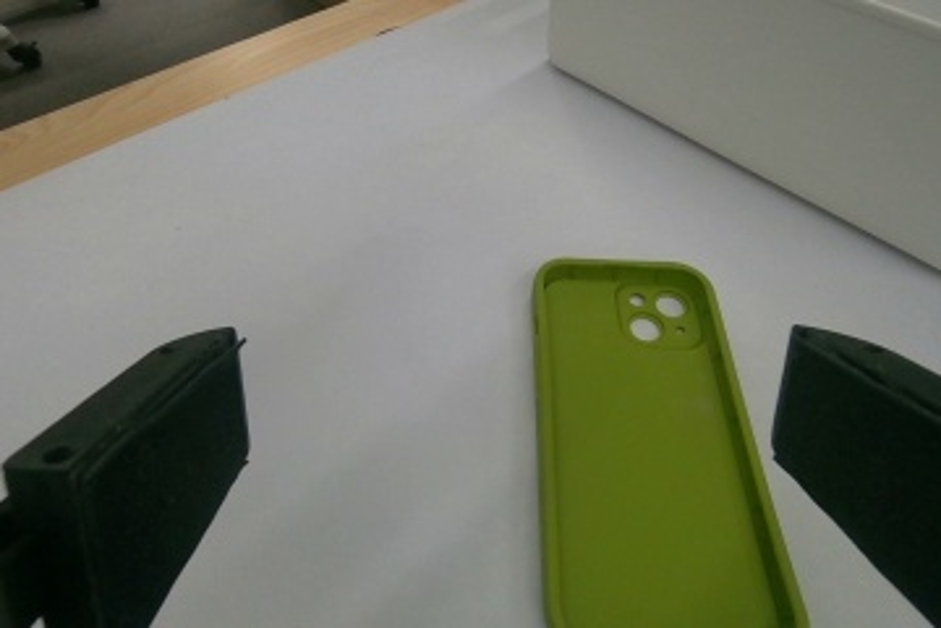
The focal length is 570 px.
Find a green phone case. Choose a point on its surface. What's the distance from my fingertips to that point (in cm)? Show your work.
Where the fingertips would meet: at (499, 350), depth ≈ 11.4 cm
Green phone case: at (662, 542), depth ≈ 18.6 cm
Forward = object depth - fingertip depth = 18.6 - 11.4 = 7.2 cm
Right of the fingertips ≈ 6.0 cm
Down from the fingertips ≈ 6.8 cm
Distance = √(forward² + right² + down²) = √(7.2² + 6.0² + 6.8²) = 11.6 cm
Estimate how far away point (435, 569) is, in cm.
18.3
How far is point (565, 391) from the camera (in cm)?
21.8
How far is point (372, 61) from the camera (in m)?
0.369
